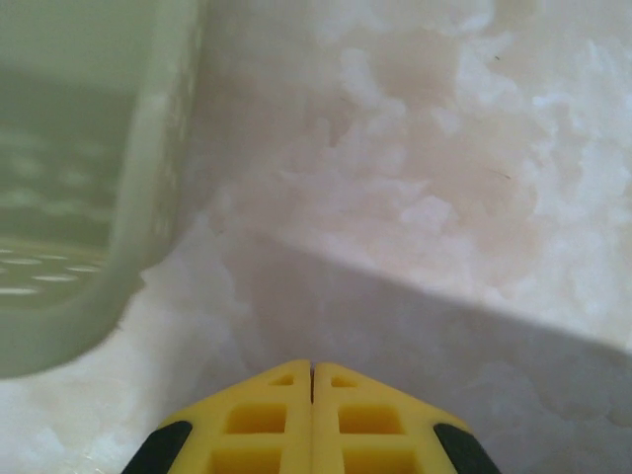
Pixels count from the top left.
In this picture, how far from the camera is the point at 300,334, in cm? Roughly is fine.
Depth: 15 cm.

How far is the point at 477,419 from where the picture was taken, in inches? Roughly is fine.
Roughly 6 in from the viewpoint.

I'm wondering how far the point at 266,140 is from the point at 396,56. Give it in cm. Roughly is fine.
The distance is about 6 cm.

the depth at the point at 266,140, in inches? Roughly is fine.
Roughly 6 in from the viewpoint.

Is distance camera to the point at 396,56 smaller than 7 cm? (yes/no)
no

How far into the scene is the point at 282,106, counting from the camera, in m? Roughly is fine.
0.15 m from the camera.

